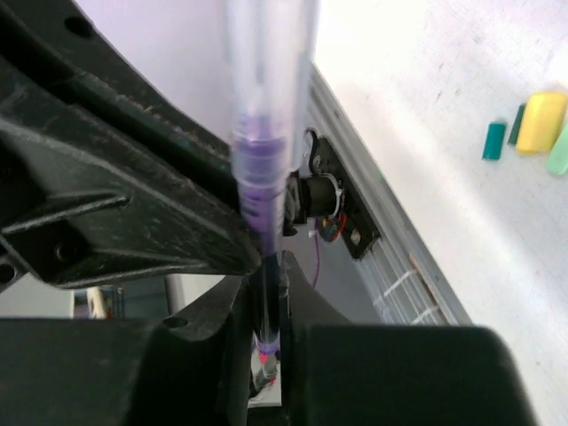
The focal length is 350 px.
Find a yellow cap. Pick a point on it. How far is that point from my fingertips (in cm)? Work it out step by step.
Where the fingertips would meet: at (269, 257), depth ~ 14.9 cm
Yellow cap: at (545, 108), depth ~ 23.8 cm
Forward = object depth - fingertip depth = 23.8 - 14.9 = 8.9 cm
Right of the fingertips ~ 18.7 cm
Down from the fingertips ~ -9.2 cm
Distance = sqrt(forward**2 + right**2 + down**2) = sqrt(8.9**2 + 18.7**2 + (-9.2)**2) = 22.7 cm
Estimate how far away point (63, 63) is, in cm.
8.9
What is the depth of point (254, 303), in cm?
10.9
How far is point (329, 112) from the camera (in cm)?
54.2
